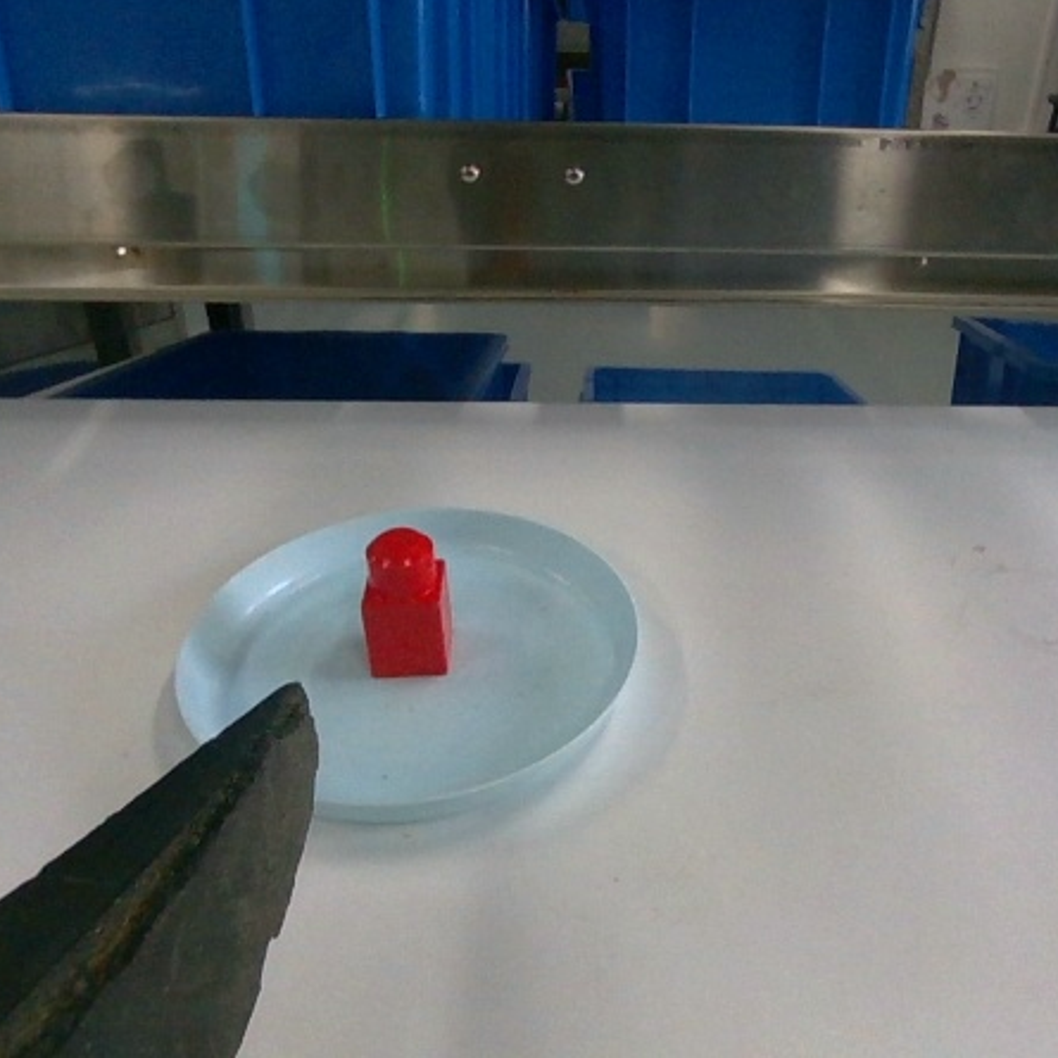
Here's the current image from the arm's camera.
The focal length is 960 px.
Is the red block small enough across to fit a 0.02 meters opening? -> No.
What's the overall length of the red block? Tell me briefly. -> Probably 0.061 meters.
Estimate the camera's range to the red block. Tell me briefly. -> It's about 0.368 meters away.
